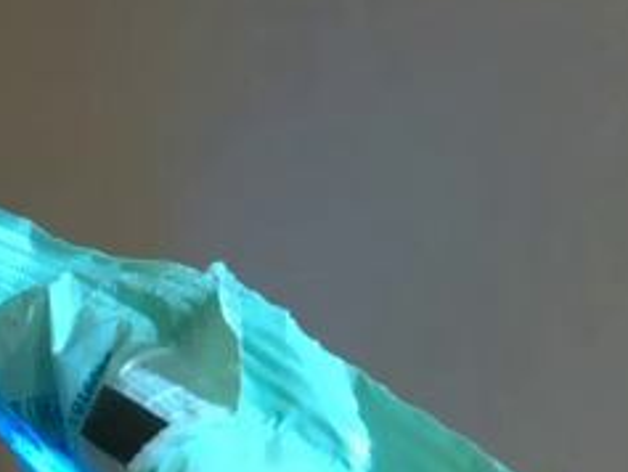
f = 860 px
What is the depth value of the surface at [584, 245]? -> Approximately 19.4 centimeters.
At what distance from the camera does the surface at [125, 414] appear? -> Approximately 7.5 centimeters.
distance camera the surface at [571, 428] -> Approximately 21.7 centimeters.
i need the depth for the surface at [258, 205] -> Approximately 19.0 centimeters.
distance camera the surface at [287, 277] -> Approximately 19.8 centimeters.
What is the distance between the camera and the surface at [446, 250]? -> Approximately 19.5 centimeters.
